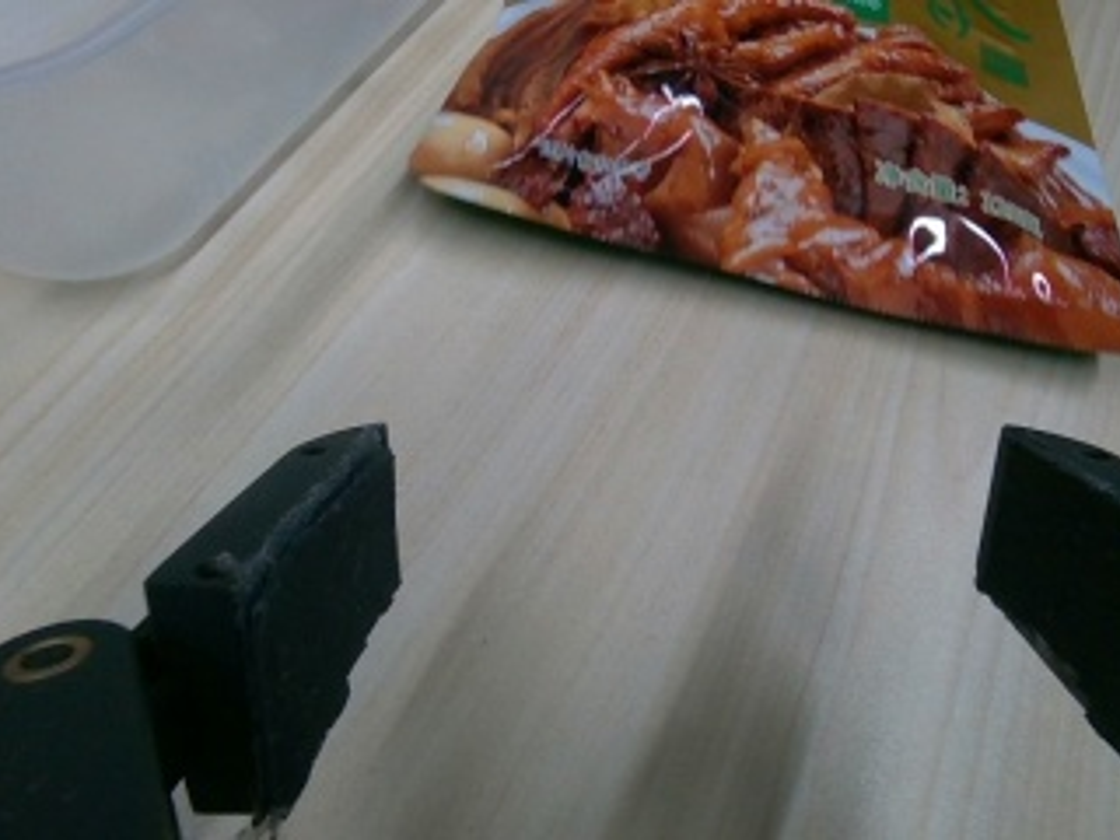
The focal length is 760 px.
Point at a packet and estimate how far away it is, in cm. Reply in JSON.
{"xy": [827, 148], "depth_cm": 17.2}
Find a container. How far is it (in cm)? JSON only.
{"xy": [89, 117], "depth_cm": 10.8}
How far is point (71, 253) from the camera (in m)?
0.132
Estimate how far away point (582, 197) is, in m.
0.162
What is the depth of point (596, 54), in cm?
17.4
